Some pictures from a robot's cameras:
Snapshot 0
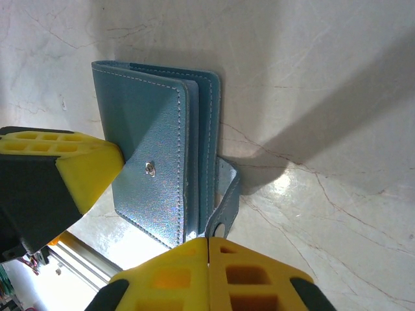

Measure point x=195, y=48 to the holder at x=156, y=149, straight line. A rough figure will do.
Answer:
53 millimetres.
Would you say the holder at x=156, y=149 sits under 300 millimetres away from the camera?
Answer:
Yes.
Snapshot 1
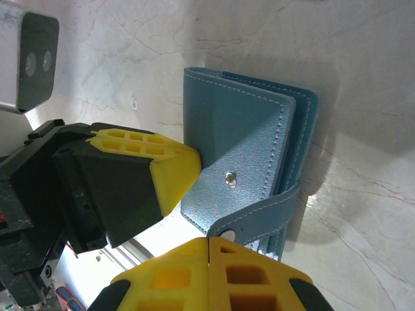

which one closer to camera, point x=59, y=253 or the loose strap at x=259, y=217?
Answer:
The loose strap at x=259, y=217.
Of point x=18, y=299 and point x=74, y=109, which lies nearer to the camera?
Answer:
Point x=18, y=299.
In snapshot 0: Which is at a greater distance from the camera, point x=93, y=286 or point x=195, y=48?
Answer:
Point x=93, y=286.
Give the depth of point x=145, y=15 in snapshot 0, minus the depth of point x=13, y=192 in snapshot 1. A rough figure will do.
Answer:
27 millimetres.
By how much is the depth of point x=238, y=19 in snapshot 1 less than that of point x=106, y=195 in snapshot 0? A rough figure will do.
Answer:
90 millimetres.
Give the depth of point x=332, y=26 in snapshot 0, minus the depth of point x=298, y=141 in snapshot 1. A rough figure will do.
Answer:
-31 millimetres.
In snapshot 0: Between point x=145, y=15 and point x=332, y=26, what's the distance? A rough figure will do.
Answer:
87 millimetres.
